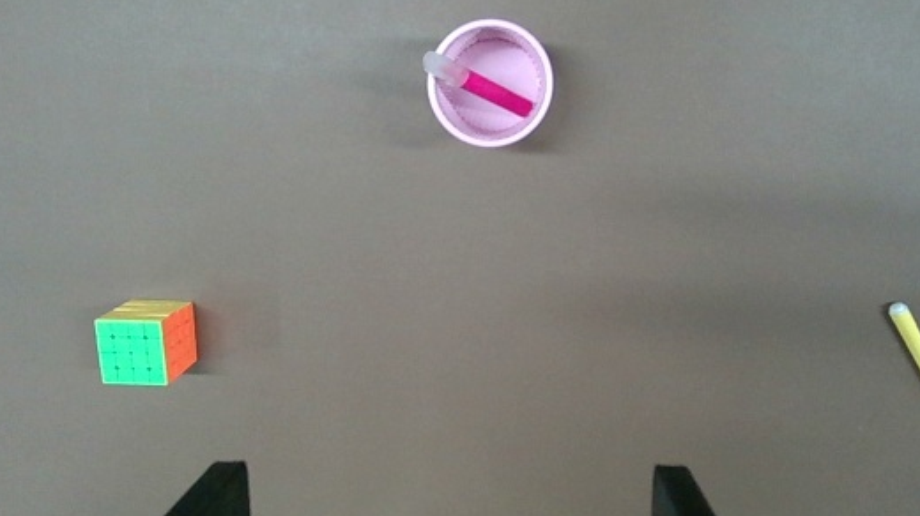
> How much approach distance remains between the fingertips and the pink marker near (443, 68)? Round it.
Along the tool axis, the pink marker near (443, 68) sits beyond the tool tip by 13 in.
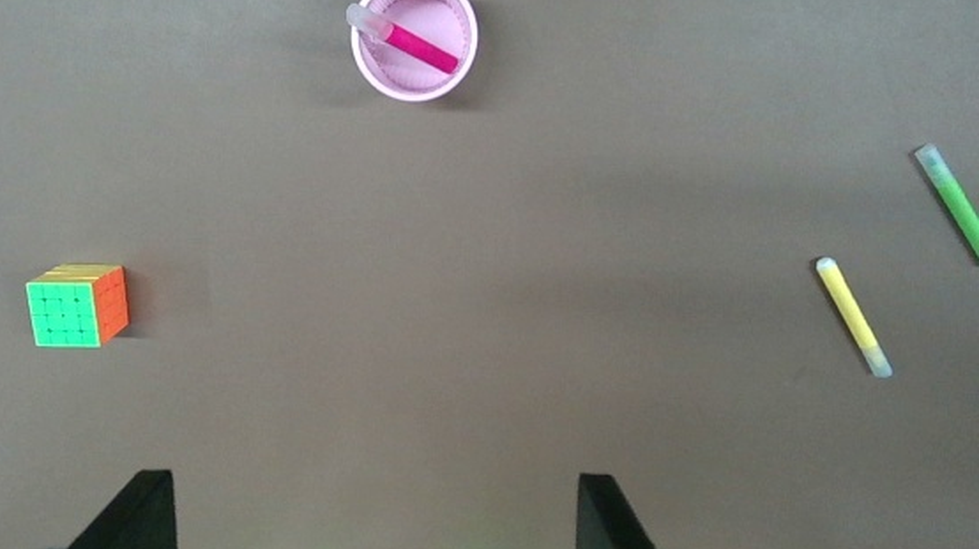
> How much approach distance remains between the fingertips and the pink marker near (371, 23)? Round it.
Along the tool axis, the pink marker near (371, 23) sits beyond the tool tip by 13 in.
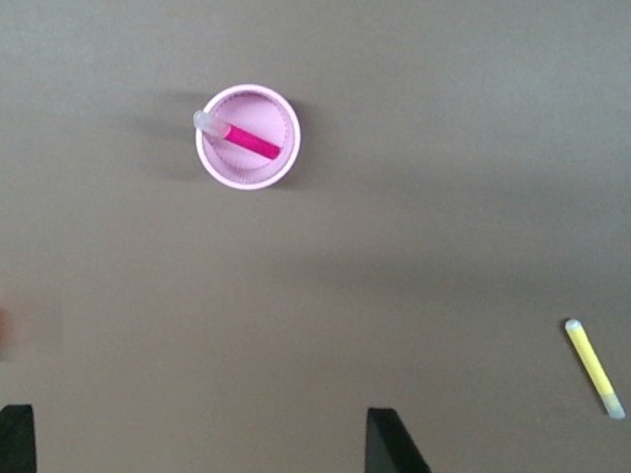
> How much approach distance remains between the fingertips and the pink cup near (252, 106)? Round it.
Along the tool axis, the pink cup near (252, 106) sits beyond the tool tip by 16 in.
